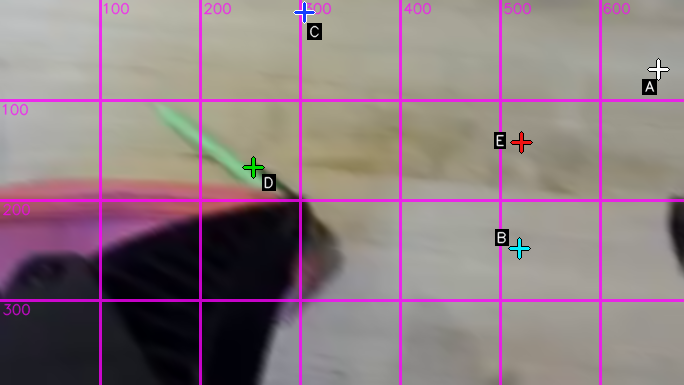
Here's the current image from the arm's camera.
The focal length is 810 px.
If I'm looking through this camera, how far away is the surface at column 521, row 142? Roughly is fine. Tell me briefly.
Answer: About 0.50 m.
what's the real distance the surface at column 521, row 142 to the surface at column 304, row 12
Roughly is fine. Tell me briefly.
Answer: approx 0.18 m
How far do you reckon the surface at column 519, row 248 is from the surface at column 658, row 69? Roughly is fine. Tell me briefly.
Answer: approx 0.16 m
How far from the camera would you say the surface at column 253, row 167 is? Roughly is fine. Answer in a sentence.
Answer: That's 0.53 m.
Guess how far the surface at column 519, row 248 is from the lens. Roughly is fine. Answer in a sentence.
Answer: It's 0.48 m away.
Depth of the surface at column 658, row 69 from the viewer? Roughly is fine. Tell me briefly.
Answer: 0.51 m from the camera.
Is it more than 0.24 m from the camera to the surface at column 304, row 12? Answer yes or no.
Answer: yes
